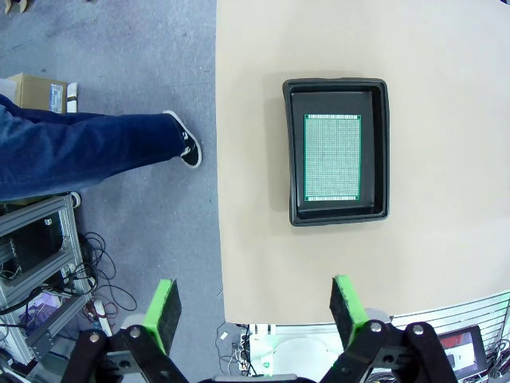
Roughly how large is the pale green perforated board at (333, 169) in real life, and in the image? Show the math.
Actual span ≈ 11.9 cm
Edges: (333, 115), (333, 200)
Span in the image = 200 - 115 = 85 px
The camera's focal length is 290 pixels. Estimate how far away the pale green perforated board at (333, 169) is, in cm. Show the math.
Distance = focal length × actual span / span in the image = 290 × 11.9 / 85 = 40.6 cm
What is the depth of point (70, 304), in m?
1.18
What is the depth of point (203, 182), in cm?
130.3
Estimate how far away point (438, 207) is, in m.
0.39
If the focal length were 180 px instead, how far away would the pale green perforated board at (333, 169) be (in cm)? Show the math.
Distance = focal length × actual span / span in the image = 180 × 11.9 / 85 = 25.2 cm
